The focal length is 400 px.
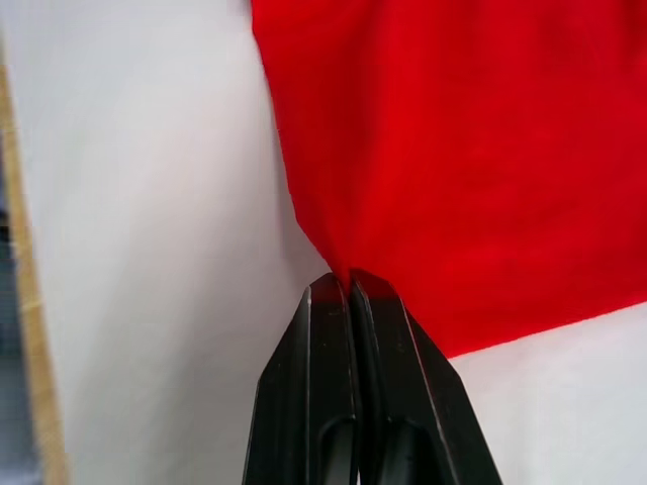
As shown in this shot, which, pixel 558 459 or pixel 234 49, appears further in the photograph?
pixel 234 49

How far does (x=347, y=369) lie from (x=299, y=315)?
0.049 ft

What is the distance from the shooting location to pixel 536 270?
114 mm

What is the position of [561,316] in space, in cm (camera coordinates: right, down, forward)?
(6.7, 2.2, 11.0)

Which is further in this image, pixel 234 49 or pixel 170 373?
pixel 234 49

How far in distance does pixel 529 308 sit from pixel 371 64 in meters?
0.097

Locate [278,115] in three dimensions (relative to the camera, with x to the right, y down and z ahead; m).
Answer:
(-0.017, -0.046, 0.146)

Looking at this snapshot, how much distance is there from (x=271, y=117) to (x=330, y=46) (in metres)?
0.036

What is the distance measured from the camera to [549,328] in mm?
109

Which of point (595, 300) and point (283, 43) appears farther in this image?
point (283, 43)

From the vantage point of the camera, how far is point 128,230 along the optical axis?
0.476ft

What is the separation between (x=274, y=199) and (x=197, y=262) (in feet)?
0.116

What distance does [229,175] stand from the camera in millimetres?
153

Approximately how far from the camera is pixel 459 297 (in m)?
0.110

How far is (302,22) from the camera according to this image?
16.2 centimetres

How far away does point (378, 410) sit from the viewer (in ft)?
0.189

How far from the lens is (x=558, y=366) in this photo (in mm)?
108

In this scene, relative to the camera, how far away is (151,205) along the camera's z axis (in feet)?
0.492

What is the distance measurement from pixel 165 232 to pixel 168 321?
0.111 ft

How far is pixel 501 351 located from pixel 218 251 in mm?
96

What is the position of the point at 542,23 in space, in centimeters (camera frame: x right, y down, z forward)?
(8.5, -8.4, 15.3)
